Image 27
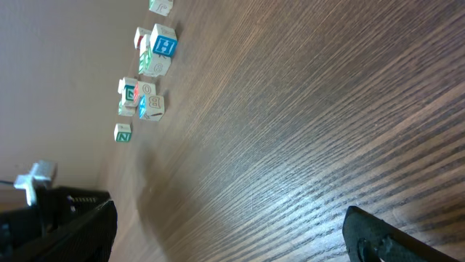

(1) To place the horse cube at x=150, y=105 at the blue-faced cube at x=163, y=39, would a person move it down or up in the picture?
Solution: up
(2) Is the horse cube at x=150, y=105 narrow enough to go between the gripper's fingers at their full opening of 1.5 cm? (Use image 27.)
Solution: no
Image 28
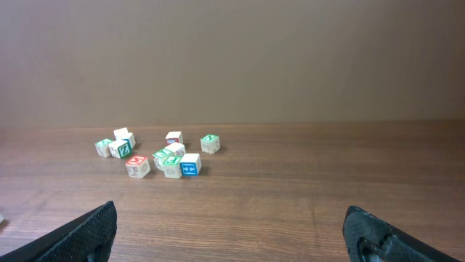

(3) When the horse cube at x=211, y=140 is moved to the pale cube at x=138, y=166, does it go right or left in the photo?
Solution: left
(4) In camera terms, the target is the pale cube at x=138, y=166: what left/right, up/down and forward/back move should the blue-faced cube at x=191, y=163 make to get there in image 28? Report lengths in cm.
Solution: left 10 cm; down 1 cm; forward 1 cm
